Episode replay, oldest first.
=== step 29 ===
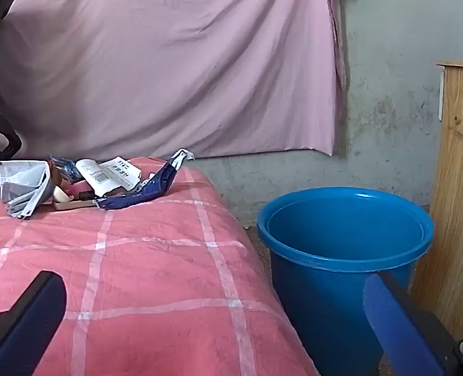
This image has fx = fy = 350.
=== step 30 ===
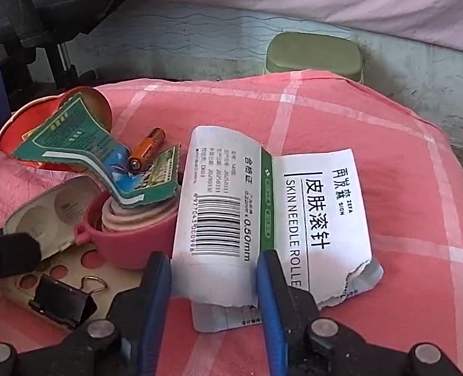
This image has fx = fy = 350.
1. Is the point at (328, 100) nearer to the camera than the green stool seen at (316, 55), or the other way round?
the point at (328, 100)
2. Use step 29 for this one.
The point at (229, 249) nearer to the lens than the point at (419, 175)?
yes
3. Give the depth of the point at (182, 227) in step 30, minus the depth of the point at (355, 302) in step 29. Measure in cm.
-27.5 cm
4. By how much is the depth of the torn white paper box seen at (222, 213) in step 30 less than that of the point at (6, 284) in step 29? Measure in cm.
12.0 cm
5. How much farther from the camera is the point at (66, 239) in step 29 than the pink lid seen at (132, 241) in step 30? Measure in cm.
18.5 cm
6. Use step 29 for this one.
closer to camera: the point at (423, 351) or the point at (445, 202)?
the point at (423, 351)
